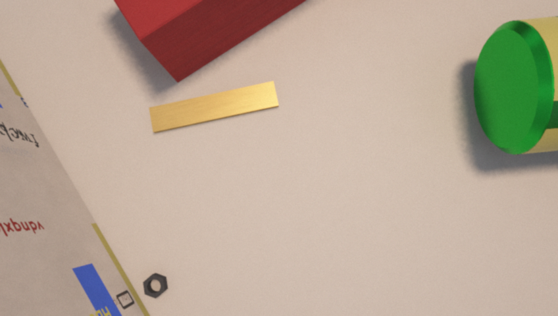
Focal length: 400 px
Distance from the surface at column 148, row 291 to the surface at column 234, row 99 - 13.3 cm
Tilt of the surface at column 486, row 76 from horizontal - 90 degrees
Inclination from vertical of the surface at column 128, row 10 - 90 degrees
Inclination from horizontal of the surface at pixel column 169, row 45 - 90 degrees
